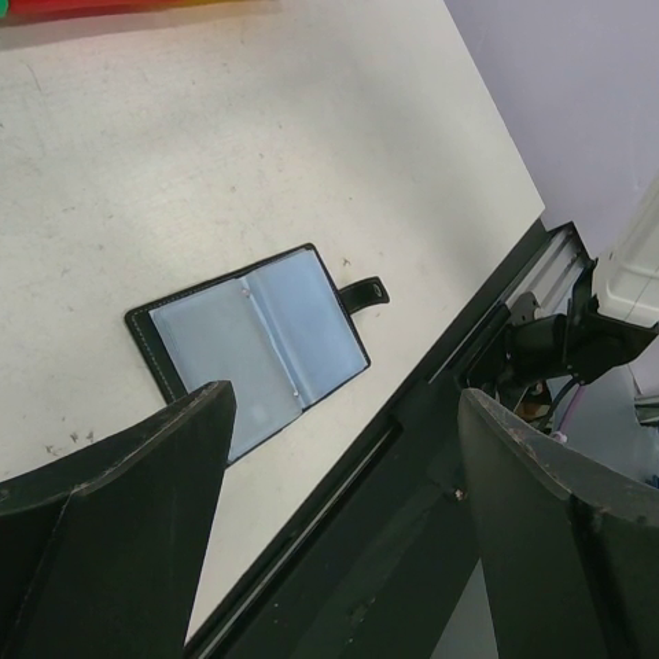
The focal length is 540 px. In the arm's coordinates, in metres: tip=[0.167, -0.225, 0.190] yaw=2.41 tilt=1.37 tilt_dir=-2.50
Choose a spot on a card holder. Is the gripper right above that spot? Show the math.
Card holder: pixel (269, 328)
Where the gripper would land: (104, 467)
Gap right in the picture ~ 0.085 m
Gap up in the picture ~ 0.099 m
Picture right, in the arm's axes = (cos(yaw), sin(yaw)) = (cos(2.41), sin(2.41)) = (-0.744, 0.668)
Picture up, in the arm's axes = (-sin(yaw), cos(yaw)) = (-0.668, -0.744)
Move = gap right * picture right + gap up * picture up = 0.085 * (-0.744, 0.668) + 0.099 * (-0.668, -0.744) = (-0.129, -0.017) m
Goal = tip + move = (0.167, -0.225) + (-0.129, -0.017) = (0.038, -0.242) m
Length of the move = sqrt((-0.129)**2 + (-0.017)**2) = 0.130 m
Lined up (within 0.02 m)? 0.130 >= 0.02, so no
